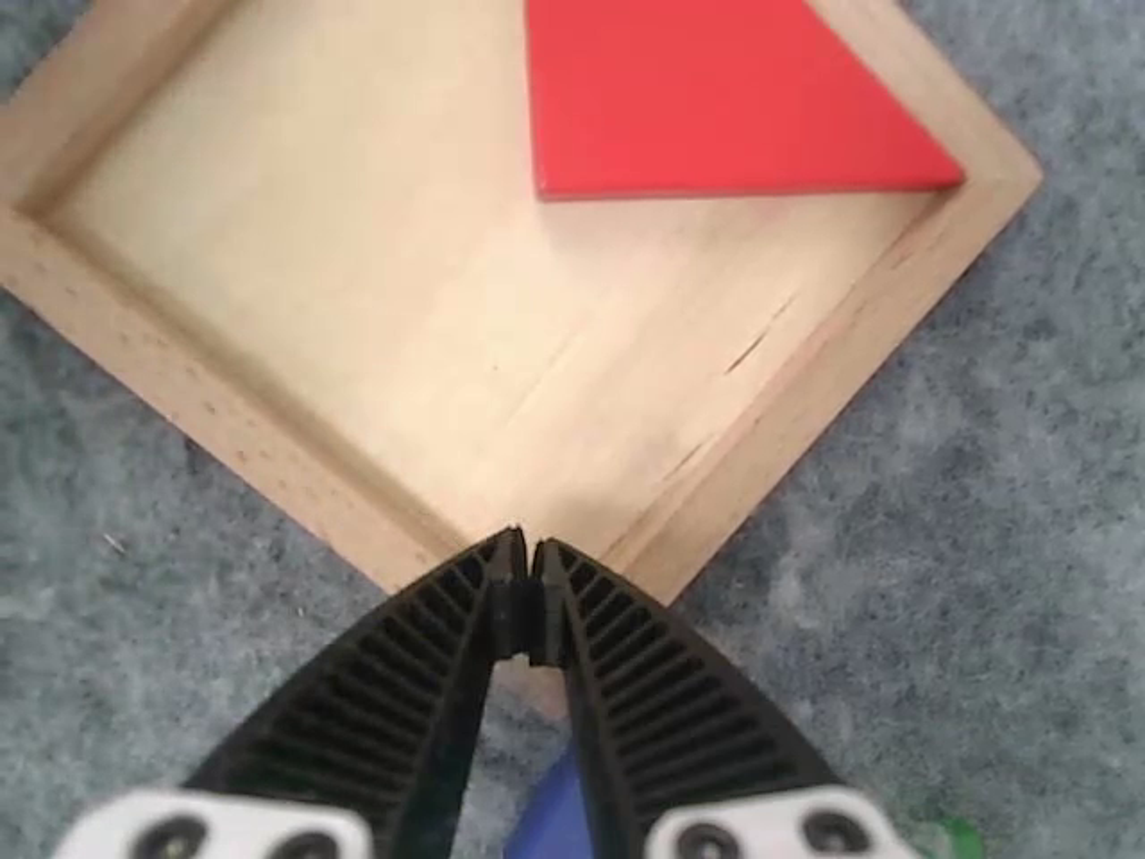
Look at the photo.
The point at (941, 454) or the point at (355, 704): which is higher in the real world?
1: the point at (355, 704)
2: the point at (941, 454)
1
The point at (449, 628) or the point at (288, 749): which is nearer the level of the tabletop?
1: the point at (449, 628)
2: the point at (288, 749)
1
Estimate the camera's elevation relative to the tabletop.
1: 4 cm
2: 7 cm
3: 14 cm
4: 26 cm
3
